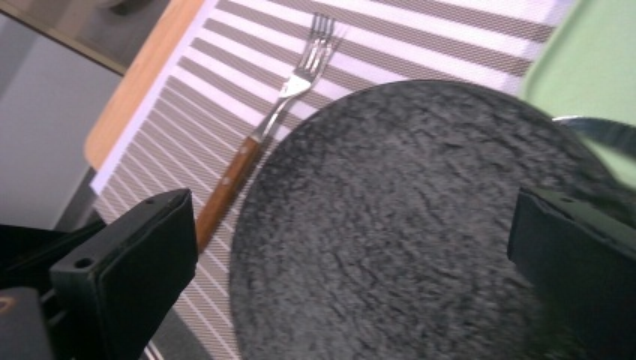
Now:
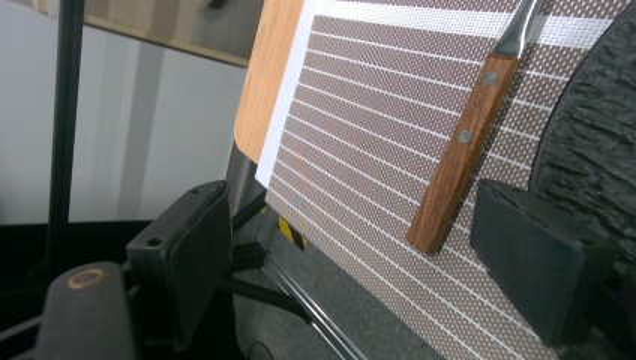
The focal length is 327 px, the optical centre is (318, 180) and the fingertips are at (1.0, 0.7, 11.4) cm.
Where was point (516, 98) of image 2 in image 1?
[259, 165]
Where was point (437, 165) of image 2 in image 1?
[210, 195]
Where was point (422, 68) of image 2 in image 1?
[219, 131]
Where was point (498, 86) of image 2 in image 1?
[246, 156]
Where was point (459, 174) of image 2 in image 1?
[218, 203]
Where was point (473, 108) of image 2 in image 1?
[232, 165]
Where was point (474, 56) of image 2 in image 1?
[244, 133]
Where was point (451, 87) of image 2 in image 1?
[230, 148]
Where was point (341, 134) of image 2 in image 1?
[163, 162]
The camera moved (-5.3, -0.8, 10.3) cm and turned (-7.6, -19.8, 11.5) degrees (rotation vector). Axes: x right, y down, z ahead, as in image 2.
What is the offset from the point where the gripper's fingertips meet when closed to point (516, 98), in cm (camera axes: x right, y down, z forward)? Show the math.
In image 1: (259, 165)
Lens distortion: small
Without the rotation = (259, 165) rotated by (7.6, 19.8, -11.5) degrees = (366, 122)
Disparity in x = 366 - 516 = -150 px
Pixels from centre = 366 - 318 = 48 px
Depth = (focal length × move right - pixels from centre × move ahead) / disparity = (327 × (-5.3) - 48 × 10.3) / (-150) = (-1733.1 - 494.4) / (-150) = -2227.5 / (-150) = 14.8 cm
Right of the camera ≈ 9.1 cm
Down from the camera ≈ -3.8 cm
From the fingertips = (right, down, depth) - fingertips = (9.1, -3.8, 14.8) - (1.0, 0.7, 11.4) = (8.1, -4.5, 3.4) cm
Would closing now pinch that exact spot? no
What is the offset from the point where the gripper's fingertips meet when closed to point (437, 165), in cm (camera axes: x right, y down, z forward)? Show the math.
In image 1: (210, 195)
Lens distortion: small
Without the rotation = (210, 195) rotated by (7.6, 19.8, -11.5) degrees = (327, 161)
Disparity in x = 327 - 437 = -110 px
Pixels from centre = 327 - 318 = 9 px
Depth = (focal length × move right - pixels from centre × move ahead) / disparity = (327 × (-5.3) - 9 × 10.3) / (-110) = (-1733.1 - 92.7) / (-110) = -1825.8 / (-110) = 16.6 cm
Right of the camera = (x - centre x) × depth / focal length = (437 - 318) × 16.6 / 327 = 6.0 cm
Down from the camera = (y - centre y) × depth / focal length = (165 - 180) × 16.6 / 327 = -0.8 cm
From the fingertips = (right, down, depth) - fingertips = (6.0, -0.8, 16.6) - (1.0, 0.7, 11.4) = (5.0, -1.5, 5.2) cm
Would closing now pinch that exact spot? no
